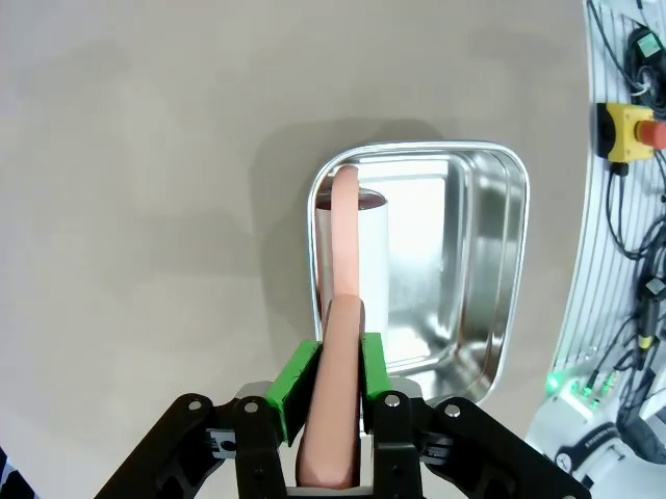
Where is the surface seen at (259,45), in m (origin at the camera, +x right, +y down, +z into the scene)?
(-0.042, -0.122, 0.194)

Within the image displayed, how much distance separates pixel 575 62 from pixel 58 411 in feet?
1.707

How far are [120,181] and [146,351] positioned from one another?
4.80 inches

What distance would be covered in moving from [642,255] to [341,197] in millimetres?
638

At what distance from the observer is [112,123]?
7.53 inches

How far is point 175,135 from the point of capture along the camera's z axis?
20.2 cm

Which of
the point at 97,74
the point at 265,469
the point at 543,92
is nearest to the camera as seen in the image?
the point at 265,469

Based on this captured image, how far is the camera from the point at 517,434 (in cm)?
36.5

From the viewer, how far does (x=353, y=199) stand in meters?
0.173

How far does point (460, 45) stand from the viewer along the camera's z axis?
21.4 cm

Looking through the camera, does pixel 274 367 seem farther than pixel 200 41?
Yes

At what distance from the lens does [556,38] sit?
0.727ft

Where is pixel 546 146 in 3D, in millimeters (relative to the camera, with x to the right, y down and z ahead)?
(165, -84, 250)

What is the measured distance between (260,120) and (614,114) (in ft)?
1.506

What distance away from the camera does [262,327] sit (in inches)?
10.04

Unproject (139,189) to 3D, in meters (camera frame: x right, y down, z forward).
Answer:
(-0.117, -0.040, 0.208)

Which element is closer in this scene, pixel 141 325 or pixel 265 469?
pixel 265 469

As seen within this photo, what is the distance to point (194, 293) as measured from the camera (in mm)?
237

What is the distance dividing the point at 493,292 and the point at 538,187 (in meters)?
0.096

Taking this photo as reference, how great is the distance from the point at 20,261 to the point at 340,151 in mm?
237

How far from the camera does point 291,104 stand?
0.688ft

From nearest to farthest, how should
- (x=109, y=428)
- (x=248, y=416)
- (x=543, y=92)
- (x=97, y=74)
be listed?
(x=248, y=416) → (x=97, y=74) → (x=543, y=92) → (x=109, y=428)

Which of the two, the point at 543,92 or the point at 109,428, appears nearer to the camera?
the point at 543,92
